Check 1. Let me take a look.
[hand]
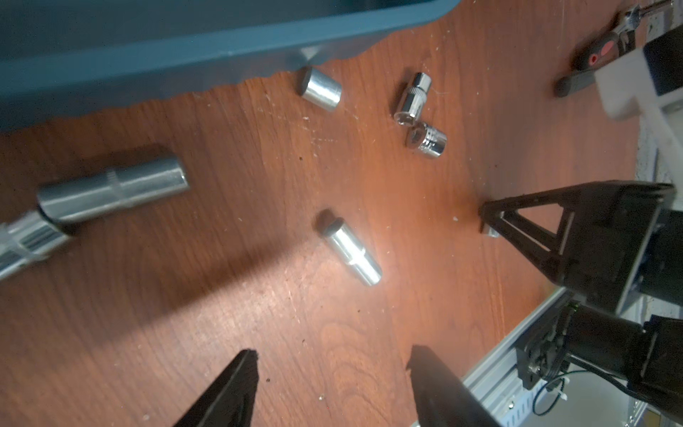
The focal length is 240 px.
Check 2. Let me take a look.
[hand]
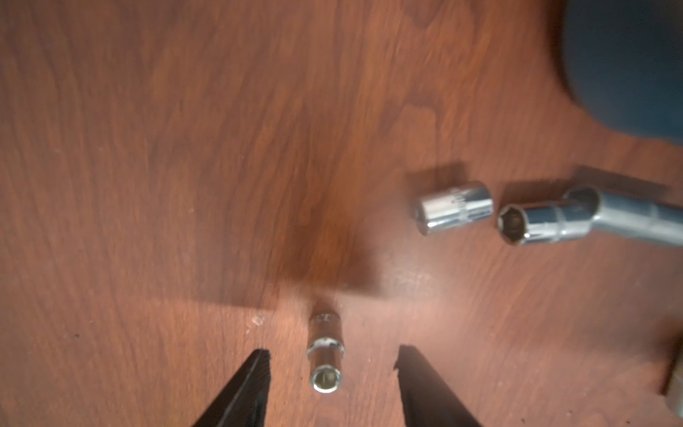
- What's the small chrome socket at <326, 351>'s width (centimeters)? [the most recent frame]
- 1.6 centimeters
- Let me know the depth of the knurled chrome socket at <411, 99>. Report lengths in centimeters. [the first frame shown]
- 16.0 centimeters
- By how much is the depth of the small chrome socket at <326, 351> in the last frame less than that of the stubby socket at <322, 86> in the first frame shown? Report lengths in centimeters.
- 3.1 centimeters
